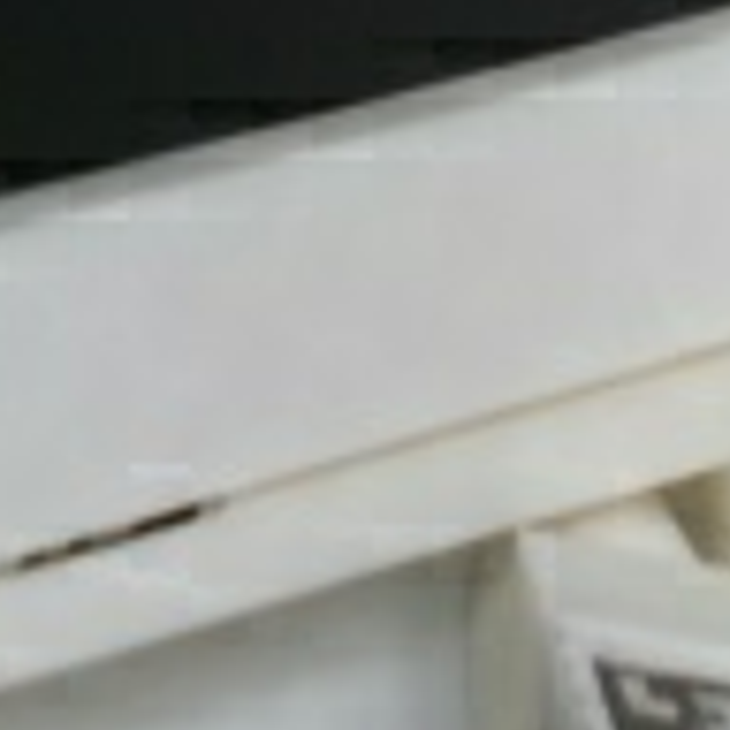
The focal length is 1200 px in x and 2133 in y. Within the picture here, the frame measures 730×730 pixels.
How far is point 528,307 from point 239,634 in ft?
0.168

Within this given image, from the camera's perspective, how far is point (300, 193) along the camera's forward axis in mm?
132

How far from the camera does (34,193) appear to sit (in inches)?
6.00

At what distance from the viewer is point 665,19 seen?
15.9 cm

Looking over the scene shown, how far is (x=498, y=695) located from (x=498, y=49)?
4.8cm

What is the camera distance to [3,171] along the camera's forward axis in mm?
162

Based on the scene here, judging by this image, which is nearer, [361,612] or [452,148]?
[452,148]

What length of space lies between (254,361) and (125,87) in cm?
3.8

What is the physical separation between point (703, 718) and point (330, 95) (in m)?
0.074

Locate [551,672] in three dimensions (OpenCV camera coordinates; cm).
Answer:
(1.7, 1.6, 11.3)

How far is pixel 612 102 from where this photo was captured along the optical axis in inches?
5.17

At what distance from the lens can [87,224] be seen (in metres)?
0.132

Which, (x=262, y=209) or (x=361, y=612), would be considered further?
(x=361, y=612)

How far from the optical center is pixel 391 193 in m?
0.132

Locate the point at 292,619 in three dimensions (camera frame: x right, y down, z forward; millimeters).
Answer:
(-9, 19, 163)

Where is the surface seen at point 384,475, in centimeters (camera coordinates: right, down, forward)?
(0.2, 0.7, 13.6)

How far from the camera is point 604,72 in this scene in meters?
0.132

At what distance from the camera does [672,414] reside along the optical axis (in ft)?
0.442

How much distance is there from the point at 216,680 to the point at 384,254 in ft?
0.157

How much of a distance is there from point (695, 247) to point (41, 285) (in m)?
0.071
